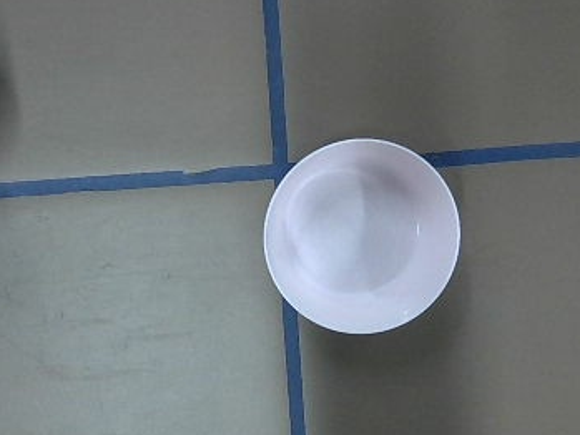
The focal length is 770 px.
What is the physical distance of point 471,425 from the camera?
1.724 feet

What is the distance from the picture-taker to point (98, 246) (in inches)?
19.85

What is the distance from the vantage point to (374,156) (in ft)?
1.563

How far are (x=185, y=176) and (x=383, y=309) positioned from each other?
15.3cm

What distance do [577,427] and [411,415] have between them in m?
0.115

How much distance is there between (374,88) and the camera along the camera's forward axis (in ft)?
1.639

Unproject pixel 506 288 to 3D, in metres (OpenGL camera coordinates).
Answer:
(0.144, -0.047, -0.516)

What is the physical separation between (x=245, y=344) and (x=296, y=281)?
0.062 meters

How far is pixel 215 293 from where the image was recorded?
51.0cm

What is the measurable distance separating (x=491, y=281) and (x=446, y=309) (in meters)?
0.035

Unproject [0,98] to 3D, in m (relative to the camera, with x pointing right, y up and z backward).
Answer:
(-0.185, 0.076, -0.493)

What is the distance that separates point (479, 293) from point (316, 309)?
0.385 feet

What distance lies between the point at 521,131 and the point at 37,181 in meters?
0.316

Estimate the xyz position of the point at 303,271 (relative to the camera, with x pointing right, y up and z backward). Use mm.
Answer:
(9, -35, -501)

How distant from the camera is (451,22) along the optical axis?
0.497m

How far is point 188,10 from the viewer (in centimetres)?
49.0

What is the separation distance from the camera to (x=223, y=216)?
504mm

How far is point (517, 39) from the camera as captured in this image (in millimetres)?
499
